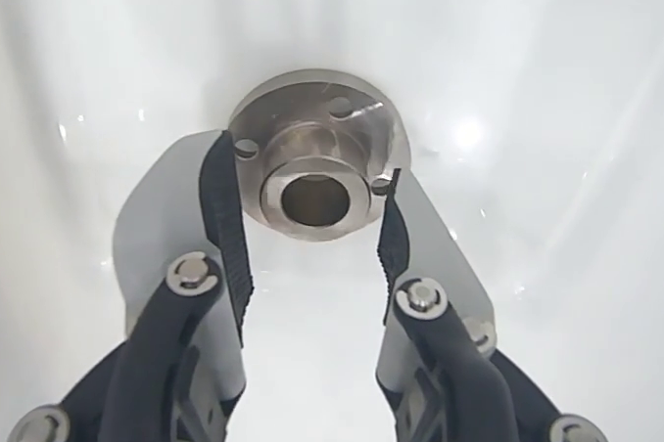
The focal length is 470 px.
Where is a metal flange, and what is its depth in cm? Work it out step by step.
Position in the image: (322, 141)
Endpoints: (303, 70), (338, 237)
Size in pixels = √((338 - 303)² + (237 - 70)²) = 171 px
Real size ≈ 5.0 cm
Distance from the camera = focal length × real size / size in pixels = 470 × 5.0 / 171 = 13.7 cm
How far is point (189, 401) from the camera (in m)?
0.07
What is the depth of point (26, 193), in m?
0.15
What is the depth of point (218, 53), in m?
0.13
